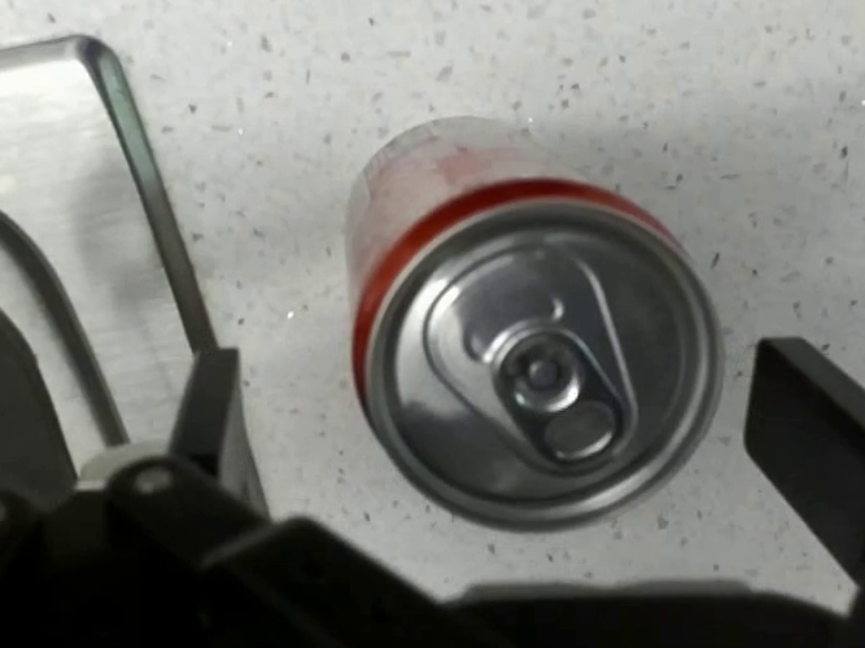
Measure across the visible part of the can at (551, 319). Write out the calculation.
Actual size ~ 5.3 cm
Opposite edges: (353, 331), (713, 311)
Size in pixels = sqrt((713 - 353)**2 + (331 - 311)**2) = 361 px
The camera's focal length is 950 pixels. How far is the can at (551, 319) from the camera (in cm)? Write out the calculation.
Depth = focal length * actual size / size in pixels = 950 * 5.3 / 361 = 13.9 cm
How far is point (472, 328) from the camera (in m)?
0.14
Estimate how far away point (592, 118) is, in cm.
23.7
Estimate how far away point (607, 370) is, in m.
0.14
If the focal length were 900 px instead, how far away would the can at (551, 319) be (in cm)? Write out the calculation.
Depth = focal length * actual size / size in pixels = 900 * 5.3 / 361 = 13.2 cm
